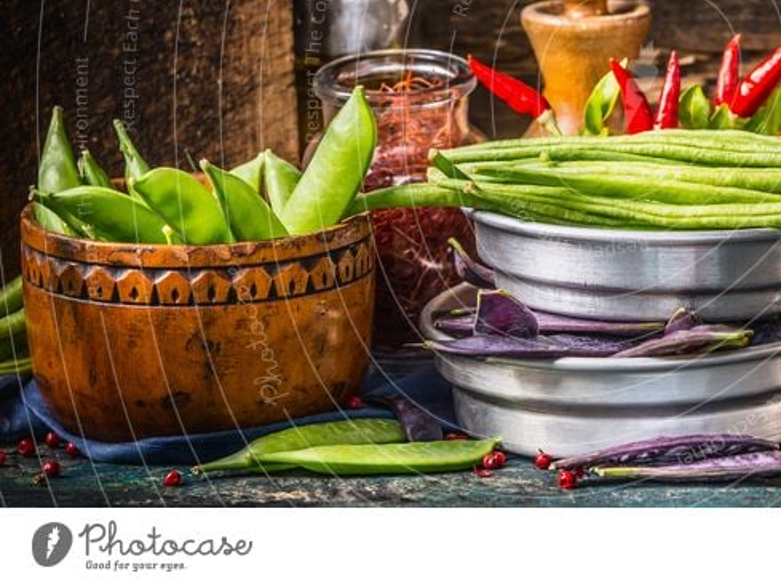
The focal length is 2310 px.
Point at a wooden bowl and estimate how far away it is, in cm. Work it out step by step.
Pixel: (195, 329)
Opposite edges: (29, 339), (371, 320)
Span in pixels = √((371 − 29)² + (339 − 320)²) = 343 px
Physical span ≈ 13.6 cm
Distance from the camera = focal length × physical span ÷ span in pixels = 2310 × 13.6 ÷ 343 = 91.6 cm
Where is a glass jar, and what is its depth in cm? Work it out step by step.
Pixel: (404, 158)
Opposite edges: (401, 50), (414, 340)
Span in pixels = √((414 − 401)² + (340 − 50)²) = 290 px
Physical span ≈ 13.1 cm
Distance from the camera = focal length × physical span ÷ span in pixels = 2310 × 13.1 ÷ 290 = 104.3 cm
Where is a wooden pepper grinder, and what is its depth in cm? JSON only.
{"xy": [596, 15], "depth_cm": 119.6}
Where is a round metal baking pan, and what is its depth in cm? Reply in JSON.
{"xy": [647, 391], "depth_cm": 91.1}
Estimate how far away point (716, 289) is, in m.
0.916
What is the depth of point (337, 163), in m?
0.948
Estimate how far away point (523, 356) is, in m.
0.915
